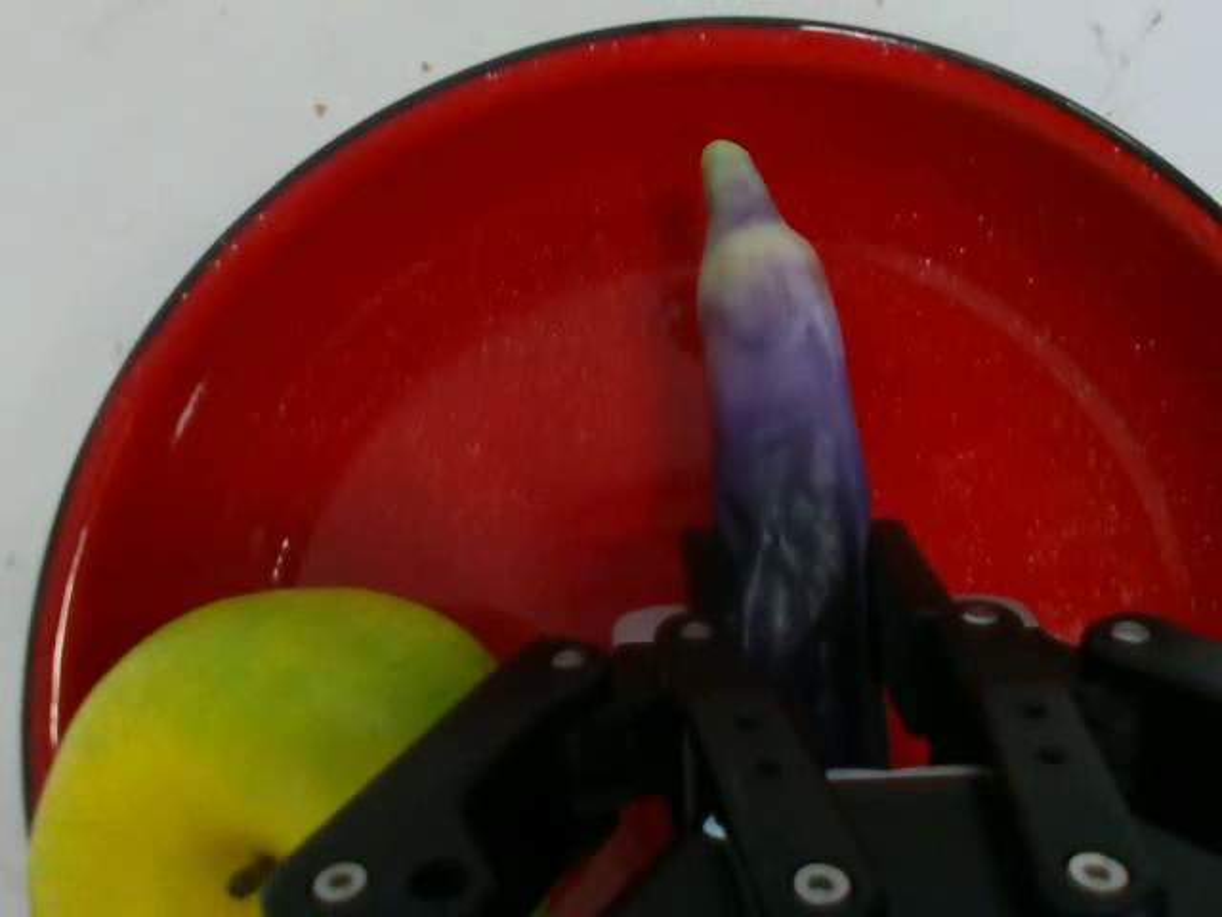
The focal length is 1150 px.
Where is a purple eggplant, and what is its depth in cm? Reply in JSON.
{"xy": [787, 444], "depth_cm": 18.8}
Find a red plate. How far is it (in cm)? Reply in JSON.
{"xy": [417, 386], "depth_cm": 24.0}
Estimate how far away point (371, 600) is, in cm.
19.5
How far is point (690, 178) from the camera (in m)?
0.23
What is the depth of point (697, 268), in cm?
24.2
